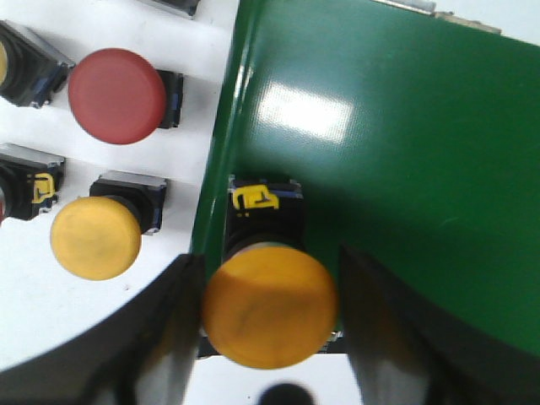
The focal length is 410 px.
Measured across, the yellow button at (94, 232) comes to 37 mm.
A straight line from the yellow button at (94, 232) to the red button at (116, 90) would be 61 mm long.
